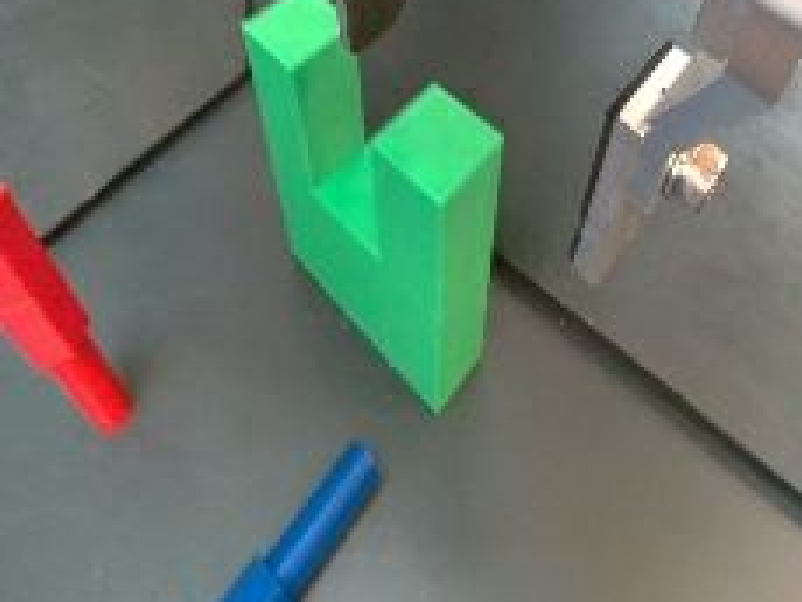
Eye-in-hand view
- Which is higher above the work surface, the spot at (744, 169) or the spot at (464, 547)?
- The spot at (744, 169).
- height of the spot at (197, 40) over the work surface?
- 2.6 centimetres.
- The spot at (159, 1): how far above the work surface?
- 4.4 centimetres.
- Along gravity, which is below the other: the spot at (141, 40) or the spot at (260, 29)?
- The spot at (141, 40).
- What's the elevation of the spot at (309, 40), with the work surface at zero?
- 10.0 centimetres.
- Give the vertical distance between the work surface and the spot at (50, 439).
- 0.0 centimetres.
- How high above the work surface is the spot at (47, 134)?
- 3.0 centimetres.
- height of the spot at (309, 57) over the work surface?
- 9.9 centimetres.
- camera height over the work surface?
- 21.7 centimetres.
